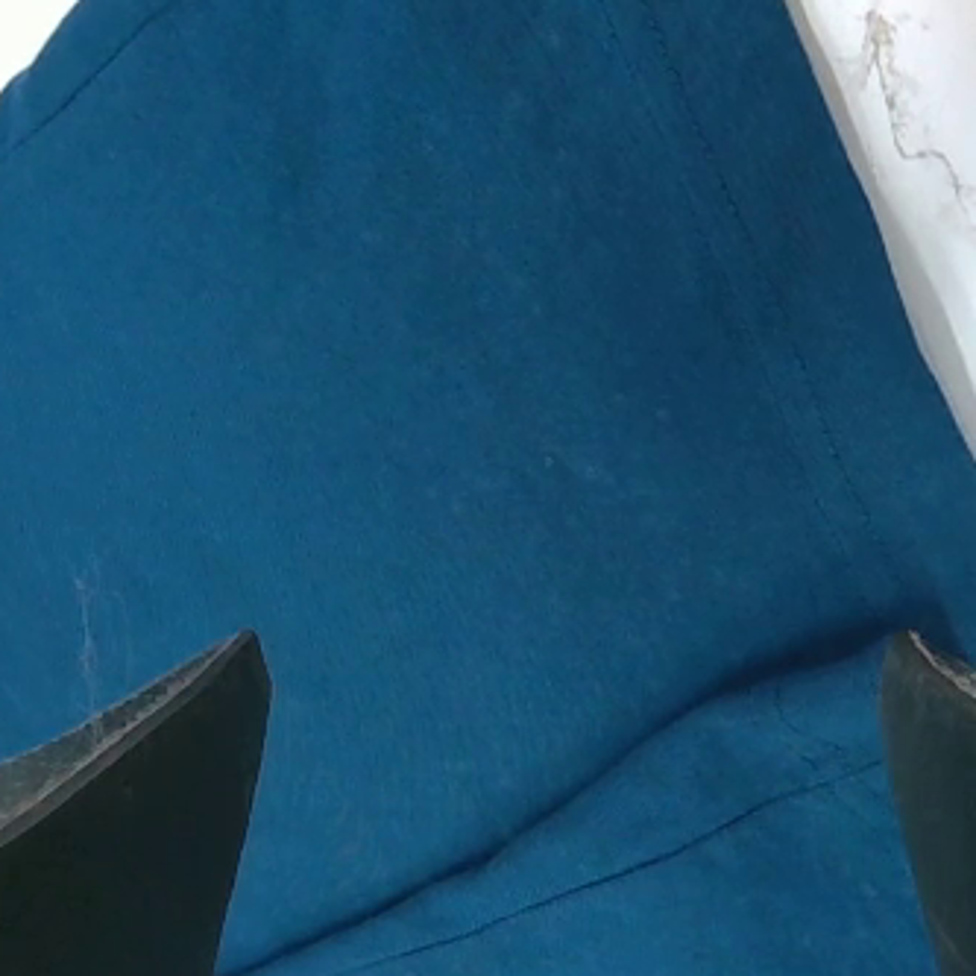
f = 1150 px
**Approach-axis distance from fingertips to the blue cloth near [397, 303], please.**
About 8.3 cm

**How far is the blue cloth laterally from where the fingertips are?**
3.1 cm left

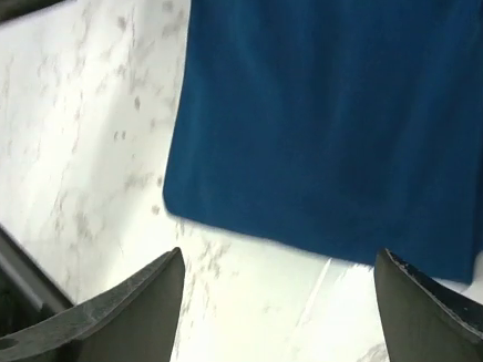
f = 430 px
**Approach-axis distance from fingertips to the blue cloth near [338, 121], please.**
About 13.5 cm

**How far is the blue cloth laterally from where the fingertips are?**
3.7 cm right

